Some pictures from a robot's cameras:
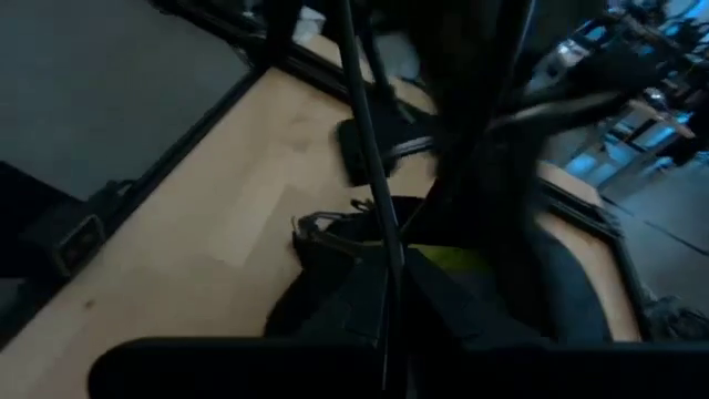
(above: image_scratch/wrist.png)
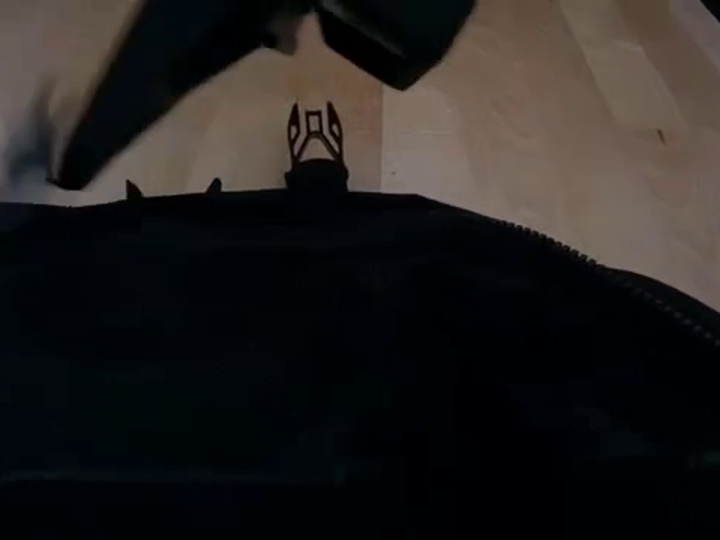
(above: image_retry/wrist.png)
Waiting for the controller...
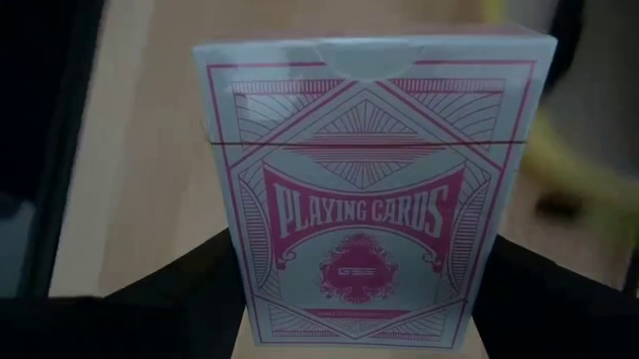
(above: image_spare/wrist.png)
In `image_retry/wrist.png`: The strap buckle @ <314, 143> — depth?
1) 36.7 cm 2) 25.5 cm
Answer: 2
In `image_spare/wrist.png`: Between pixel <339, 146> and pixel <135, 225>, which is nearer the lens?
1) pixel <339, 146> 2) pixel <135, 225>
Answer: 1
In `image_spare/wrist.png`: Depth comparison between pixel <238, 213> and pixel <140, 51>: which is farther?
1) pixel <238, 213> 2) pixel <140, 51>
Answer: 2
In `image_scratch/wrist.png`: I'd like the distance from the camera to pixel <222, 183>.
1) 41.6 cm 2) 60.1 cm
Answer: 1
